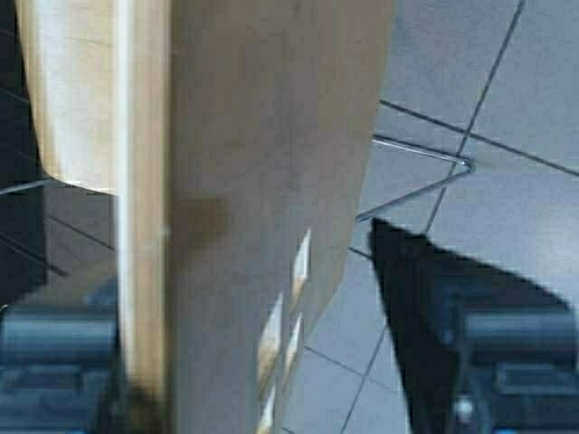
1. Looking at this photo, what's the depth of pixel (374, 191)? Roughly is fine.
104 cm
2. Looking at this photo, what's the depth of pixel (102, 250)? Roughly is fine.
136 cm
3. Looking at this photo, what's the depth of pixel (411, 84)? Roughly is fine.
92 cm
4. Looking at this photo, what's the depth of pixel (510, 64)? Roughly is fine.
85 cm
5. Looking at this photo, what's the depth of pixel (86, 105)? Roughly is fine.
62 cm
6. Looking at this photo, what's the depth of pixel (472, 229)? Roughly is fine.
99 cm
